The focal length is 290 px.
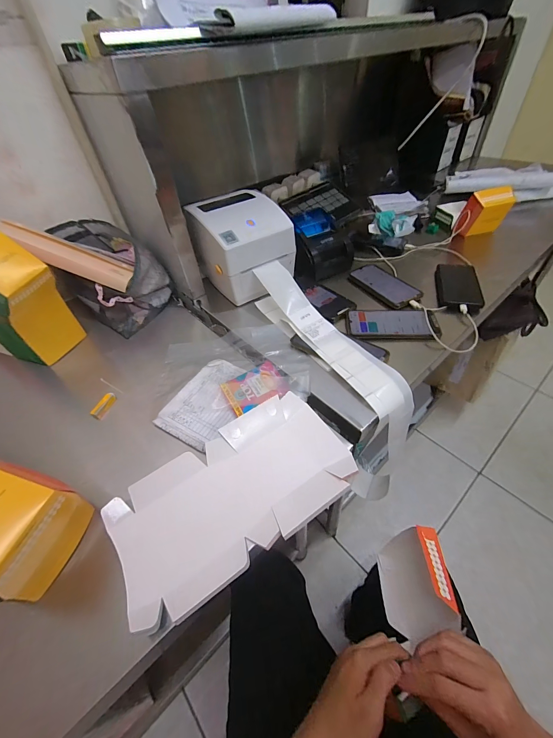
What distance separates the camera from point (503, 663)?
2.655ft

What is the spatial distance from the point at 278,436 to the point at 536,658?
1049 mm

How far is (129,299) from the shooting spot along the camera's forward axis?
0.661m

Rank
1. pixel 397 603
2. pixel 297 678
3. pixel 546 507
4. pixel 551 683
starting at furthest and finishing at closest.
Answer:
pixel 546 507 > pixel 551 683 > pixel 297 678 > pixel 397 603

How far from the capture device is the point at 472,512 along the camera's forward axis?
1.041m

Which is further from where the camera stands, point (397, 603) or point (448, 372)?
point (448, 372)

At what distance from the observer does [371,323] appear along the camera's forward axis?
1.907 feet

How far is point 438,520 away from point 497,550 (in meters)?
0.175

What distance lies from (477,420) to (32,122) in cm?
172.3

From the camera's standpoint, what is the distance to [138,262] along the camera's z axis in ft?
2.088

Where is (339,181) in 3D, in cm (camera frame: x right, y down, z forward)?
(23.3, -69.7, 108.9)

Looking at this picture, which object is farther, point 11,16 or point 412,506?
point 412,506

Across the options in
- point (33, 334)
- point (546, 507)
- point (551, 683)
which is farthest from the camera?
point (546, 507)

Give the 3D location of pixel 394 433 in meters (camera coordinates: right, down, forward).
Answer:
(0.470, 0.258, 1.167)

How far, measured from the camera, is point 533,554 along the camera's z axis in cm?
94.5

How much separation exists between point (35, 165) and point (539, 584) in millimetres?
1738

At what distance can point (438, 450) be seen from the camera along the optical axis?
126.1 centimetres

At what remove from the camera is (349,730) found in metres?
0.253

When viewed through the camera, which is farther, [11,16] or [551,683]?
[551,683]

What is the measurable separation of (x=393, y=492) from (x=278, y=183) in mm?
1211

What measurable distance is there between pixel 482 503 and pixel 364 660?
1.041m

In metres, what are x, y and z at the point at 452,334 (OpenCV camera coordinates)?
(0.369, -0.072, 0.616)

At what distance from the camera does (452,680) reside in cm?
25.8
